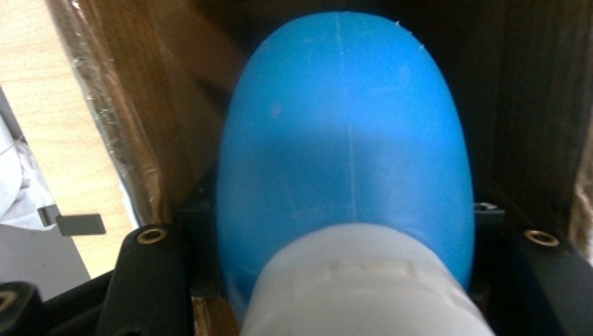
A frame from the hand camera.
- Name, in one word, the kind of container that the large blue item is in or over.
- Box
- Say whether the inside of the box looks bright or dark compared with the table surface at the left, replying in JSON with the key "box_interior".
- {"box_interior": "dark"}
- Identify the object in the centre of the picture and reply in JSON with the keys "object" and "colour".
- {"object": "plastic bottle", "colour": "blue"}
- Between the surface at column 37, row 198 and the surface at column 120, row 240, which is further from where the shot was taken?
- the surface at column 37, row 198
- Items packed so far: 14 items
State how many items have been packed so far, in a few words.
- 14 items
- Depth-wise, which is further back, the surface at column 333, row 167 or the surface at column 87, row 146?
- the surface at column 87, row 146
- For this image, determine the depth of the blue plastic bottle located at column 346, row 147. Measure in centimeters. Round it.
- around 6 cm
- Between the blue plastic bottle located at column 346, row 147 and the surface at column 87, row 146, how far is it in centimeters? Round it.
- around 27 cm
